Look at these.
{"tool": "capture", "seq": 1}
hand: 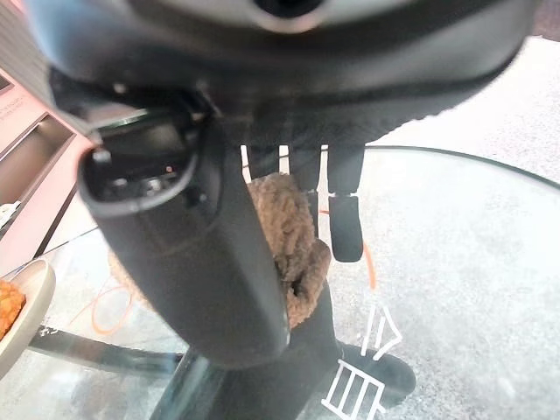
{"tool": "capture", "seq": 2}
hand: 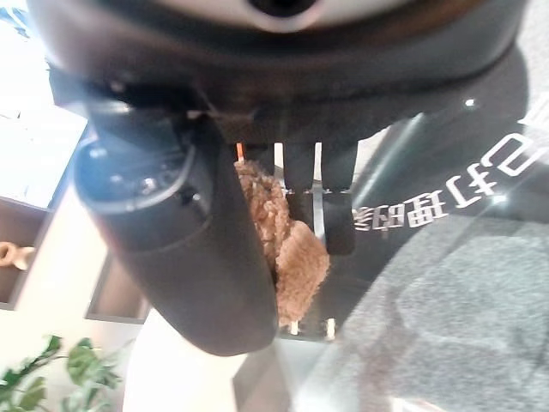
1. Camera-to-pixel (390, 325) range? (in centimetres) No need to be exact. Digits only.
19
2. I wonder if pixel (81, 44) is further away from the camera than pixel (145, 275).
No
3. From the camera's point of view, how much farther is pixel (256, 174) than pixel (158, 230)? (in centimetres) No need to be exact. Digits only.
4
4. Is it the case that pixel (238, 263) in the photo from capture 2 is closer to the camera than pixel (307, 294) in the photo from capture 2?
Yes
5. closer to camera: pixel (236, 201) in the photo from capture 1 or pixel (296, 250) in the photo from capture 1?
pixel (236, 201) in the photo from capture 1
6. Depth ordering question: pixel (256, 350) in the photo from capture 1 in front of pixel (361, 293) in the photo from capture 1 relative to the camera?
Yes
